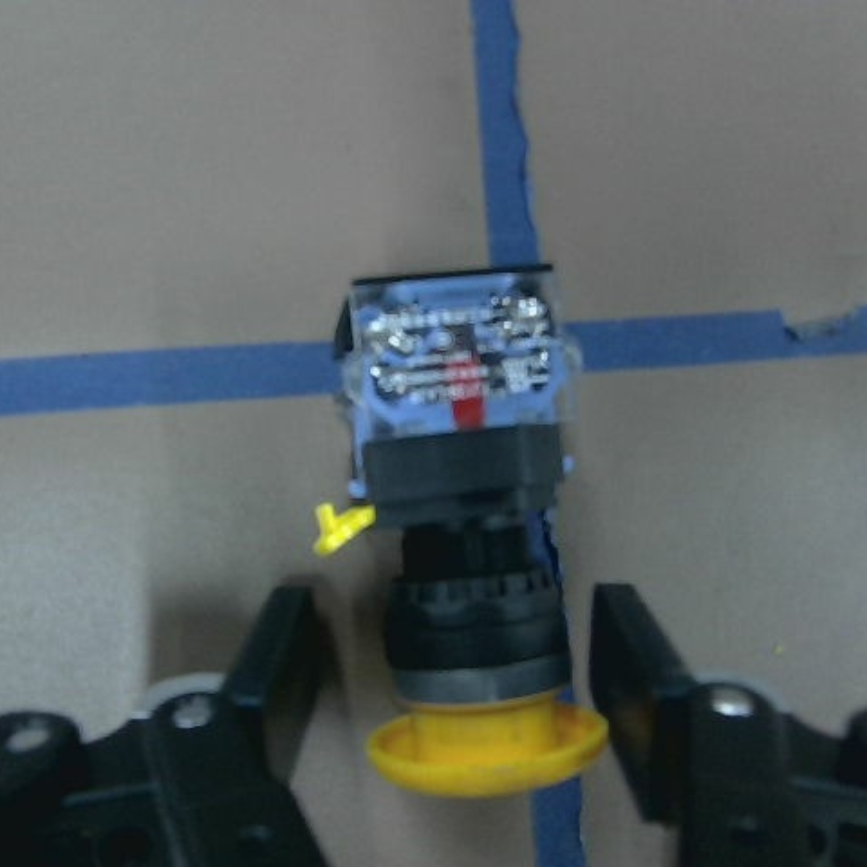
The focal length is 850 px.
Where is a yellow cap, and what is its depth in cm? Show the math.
Pixel: (459, 750)
Edge pixels: (371, 759), (605, 735)
Size in pixels = √((605 - 371)² + (759 - 735)²) = 235 px
Actual size ≈ 3.5 cm
Distance = focal length × actual size / size in pixels = 850 × 3.5 / 235 = 12.7 cm
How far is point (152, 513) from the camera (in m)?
0.15
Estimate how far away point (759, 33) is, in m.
0.17
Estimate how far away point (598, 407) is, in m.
0.16
